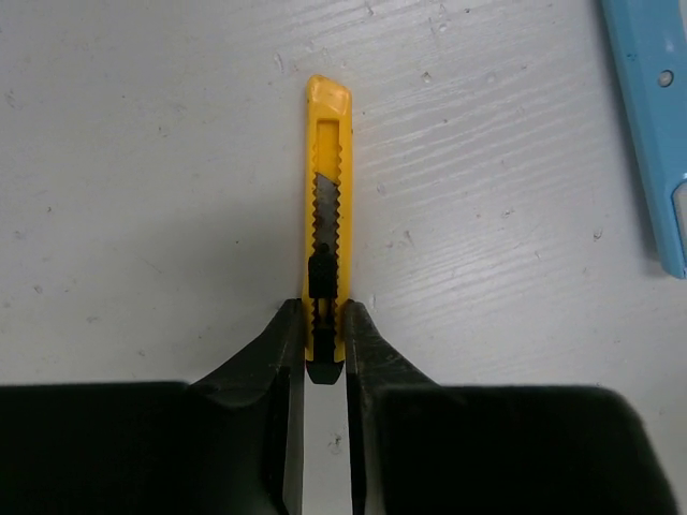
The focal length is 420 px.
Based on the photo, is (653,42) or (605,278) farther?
(605,278)

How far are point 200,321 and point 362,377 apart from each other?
0.293 feet

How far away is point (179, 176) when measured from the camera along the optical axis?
0.439 ft

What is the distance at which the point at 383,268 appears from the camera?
147 millimetres

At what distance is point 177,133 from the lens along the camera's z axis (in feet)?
0.426

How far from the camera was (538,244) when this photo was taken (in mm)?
147

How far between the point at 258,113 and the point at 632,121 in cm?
11.7

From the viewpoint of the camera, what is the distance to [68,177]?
132 mm

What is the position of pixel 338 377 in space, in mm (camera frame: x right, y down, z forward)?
(-3, 40, 150)

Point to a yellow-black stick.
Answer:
(324, 215)

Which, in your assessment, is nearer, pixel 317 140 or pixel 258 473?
pixel 258 473

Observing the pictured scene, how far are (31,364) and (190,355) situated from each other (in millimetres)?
58

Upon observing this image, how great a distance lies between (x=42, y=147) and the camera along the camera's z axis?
5.09 inches

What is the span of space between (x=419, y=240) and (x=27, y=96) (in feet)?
0.424

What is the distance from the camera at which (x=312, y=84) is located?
0.407ft

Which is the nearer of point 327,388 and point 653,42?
point 653,42

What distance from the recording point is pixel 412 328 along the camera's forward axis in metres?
0.155

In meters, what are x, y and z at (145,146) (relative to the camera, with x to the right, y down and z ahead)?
(-0.063, -0.037, 0.130)
